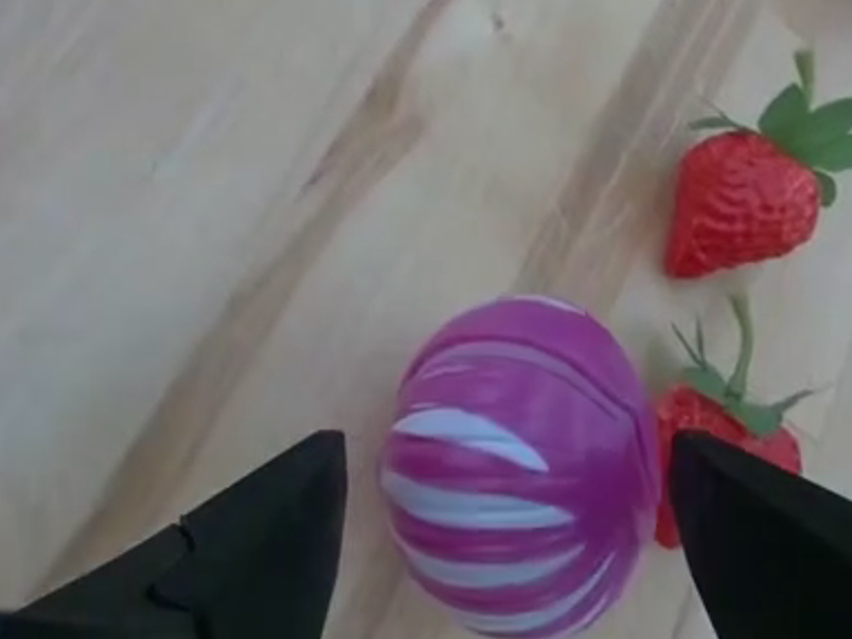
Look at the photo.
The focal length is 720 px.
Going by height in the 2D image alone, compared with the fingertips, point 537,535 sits lower.
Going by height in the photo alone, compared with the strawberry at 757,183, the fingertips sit lower.
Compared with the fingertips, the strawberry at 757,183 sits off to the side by 5.5 centimetres right.
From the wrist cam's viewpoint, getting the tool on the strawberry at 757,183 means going up.
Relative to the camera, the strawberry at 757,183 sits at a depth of 15.3 centimetres.
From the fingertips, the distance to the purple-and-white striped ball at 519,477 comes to 1.0 centimetres.
